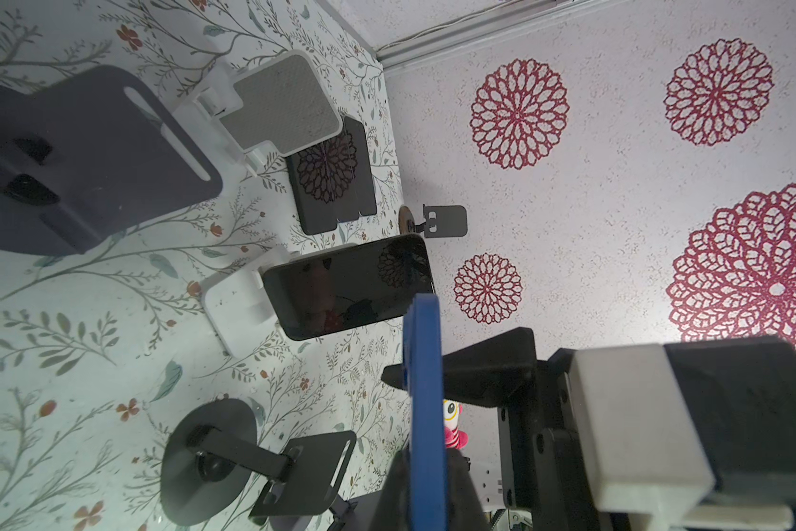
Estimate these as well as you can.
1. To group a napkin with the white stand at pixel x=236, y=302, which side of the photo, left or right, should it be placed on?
left
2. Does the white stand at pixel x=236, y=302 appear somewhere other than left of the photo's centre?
no
